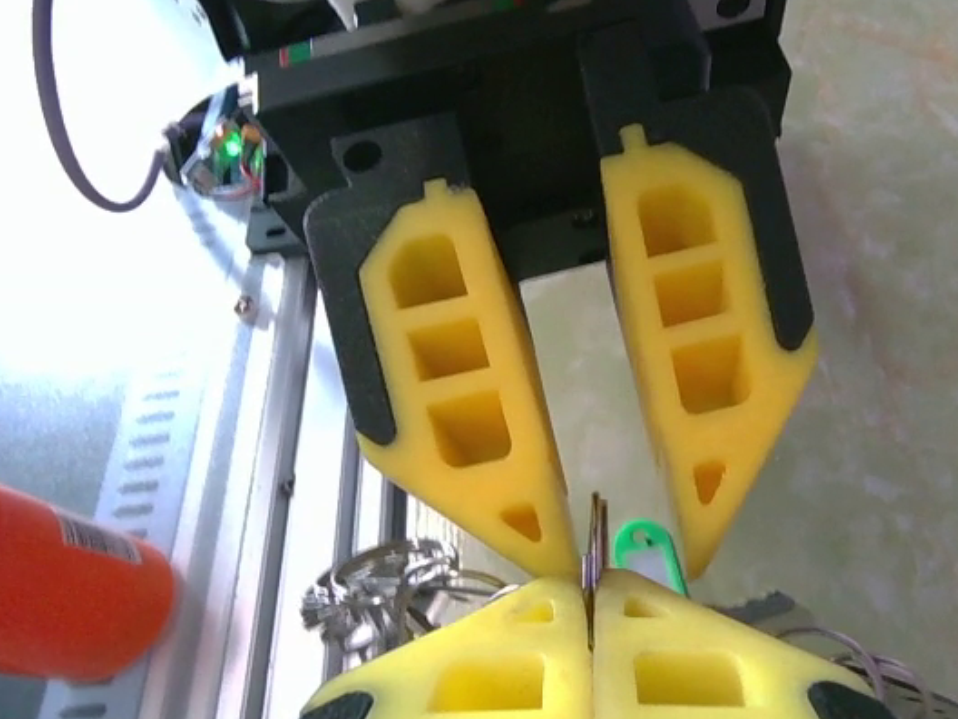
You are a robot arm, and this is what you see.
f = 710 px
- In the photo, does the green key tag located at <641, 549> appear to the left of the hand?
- no
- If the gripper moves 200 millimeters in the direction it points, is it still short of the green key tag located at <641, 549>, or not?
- no
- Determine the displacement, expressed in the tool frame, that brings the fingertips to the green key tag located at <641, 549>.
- right: 22 millimeters; down: 112 millimeters; forward: 137 millimeters
